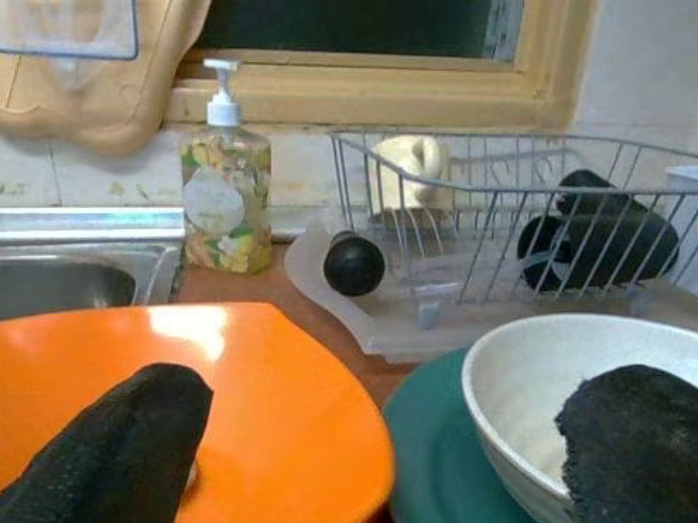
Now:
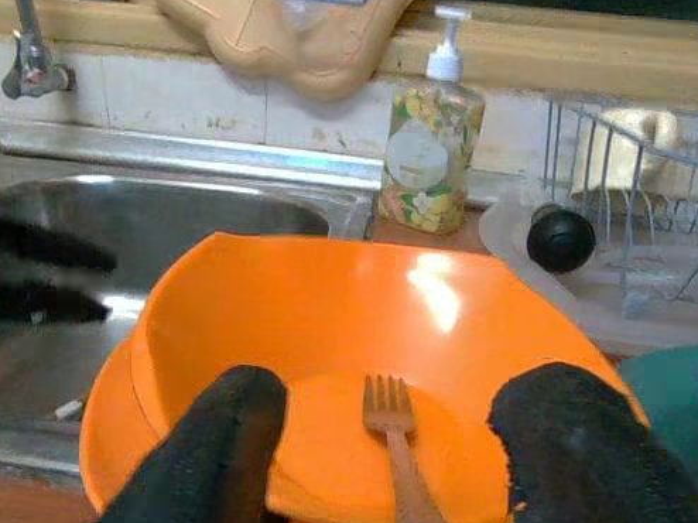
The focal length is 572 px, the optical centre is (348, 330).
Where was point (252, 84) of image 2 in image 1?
[33, 145]
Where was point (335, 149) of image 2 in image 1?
[137, 201]
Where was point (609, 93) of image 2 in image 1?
[386, 124]
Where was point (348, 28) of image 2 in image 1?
[125, 83]
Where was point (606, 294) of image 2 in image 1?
[403, 308]
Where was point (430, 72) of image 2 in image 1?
[211, 121]
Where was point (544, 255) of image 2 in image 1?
[341, 281]
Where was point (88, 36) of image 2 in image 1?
out of view
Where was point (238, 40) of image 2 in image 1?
[7, 102]
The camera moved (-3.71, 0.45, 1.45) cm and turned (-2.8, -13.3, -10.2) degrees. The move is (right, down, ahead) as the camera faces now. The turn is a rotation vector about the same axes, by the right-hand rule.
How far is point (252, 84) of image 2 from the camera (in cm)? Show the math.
Match in image 1: (33, 145)
Lens distortion: small
Corrected for the turn = (33, 145) rotated by (2.8, 13.3, 10.2) degrees = (220, 93)
Parallax in x = 220 - 252 = -32 px
Pixels from centre = 220 - 348 = -128 px
Depth = (focal length * move right - pixels from centre * move ahead) / parallax = (572 * (-3.71) - (-128) * 1.45) / (-32) = (-2122.12 - (-185.6)) / (-32) = -1936.52 / (-32) = 60.5 cm
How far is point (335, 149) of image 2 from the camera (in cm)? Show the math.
Match in image 1: (137, 201)
Lens distortion: small
Corrected for the turn = (137, 201) rotated by (2.8, 13.3, 10.2) degrees = (303, 156)
Parallax in x = 303 - 335 = -32 px
Pixels from centre = 303 - 348 = -45 px
Depth = (focal length * move right - pixels from centre * move ahead) / parallax = (572 * (-3.71) - (-45) * 1.45) / (-32) = (-2122.12 - (-65.25)) / (-32) = -2056.87 / (-32) = 64.3 cm
